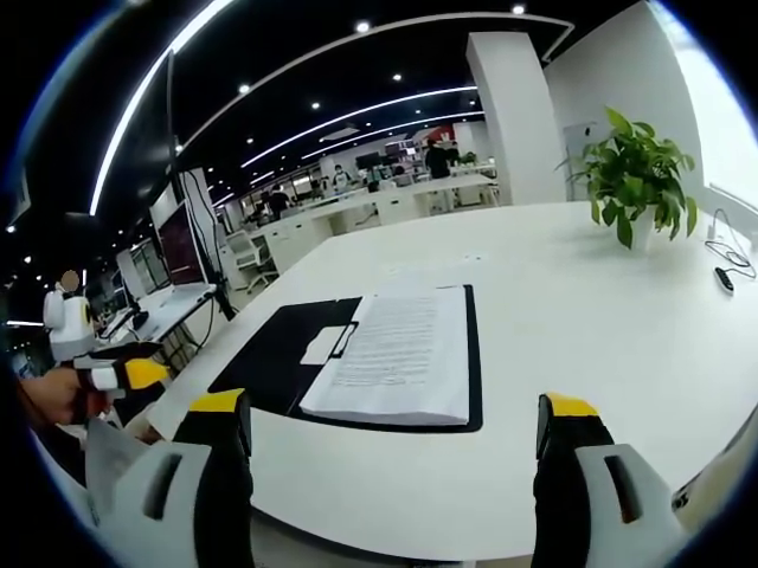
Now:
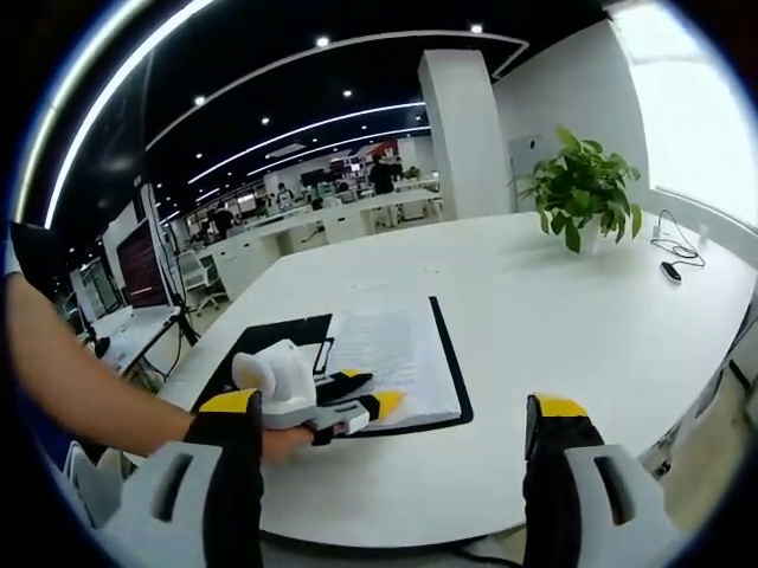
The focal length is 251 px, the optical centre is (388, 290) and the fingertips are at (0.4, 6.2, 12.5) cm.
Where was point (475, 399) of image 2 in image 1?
[490, 402]
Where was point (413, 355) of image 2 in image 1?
[434, 345]
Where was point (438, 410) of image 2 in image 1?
[446, 412]
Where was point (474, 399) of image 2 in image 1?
[489, 402]
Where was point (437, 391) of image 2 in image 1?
[449, 387]
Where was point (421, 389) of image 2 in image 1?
[432, 384]
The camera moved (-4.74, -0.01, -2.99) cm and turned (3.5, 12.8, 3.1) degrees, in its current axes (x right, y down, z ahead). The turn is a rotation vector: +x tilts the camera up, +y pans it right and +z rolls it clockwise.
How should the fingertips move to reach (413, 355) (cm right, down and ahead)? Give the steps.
Same point in image 1: (434, 345)
Lens distortion: small
Corrected for the turn = (434, 345) rotated by (-3.5, -12.8, -3.1) degrees = (381, 359)
Disparity in x = 381 − 413 = -32 px
Pixels from centre = 381 − 388 = -7 px
Depth = (focal length × move right − pixels from centre × move ahead) ÷ disparity = (251 × (-4.74) − (-7) × (-2.99)) ÷ (-32) = (-1189.74 − 20.93) ÷ (-32) = -1210.67 ÷ (-32) = 37.8 cm
Right of the camera ≈ 3.9 cm
Down from the camera ≈ 10.1 cm
From the fingertips = (right, down, depth) − fingertips = (3.9, 10.1, 37.8) − (0.4, 6.2, 12.5) = (3.5, 3.9, 25.3) cm
Between the fingers? no
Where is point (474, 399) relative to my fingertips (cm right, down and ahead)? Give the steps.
Same point in image 1: (489, 402)
Lens distortion: too large to triangulate
Estimated depth ≈ 28.8 cm
Right of the camera ≈ 11.0 cm
Down from the camera ≈ 14.0 cm
From the fingertips = (right, down, depth) − fingertips = (11.0, 14.0, 28.8) − (0.4, 6.2, 12.5) = (10.6, 7.8, 16.3) cm
Between the fingers? no
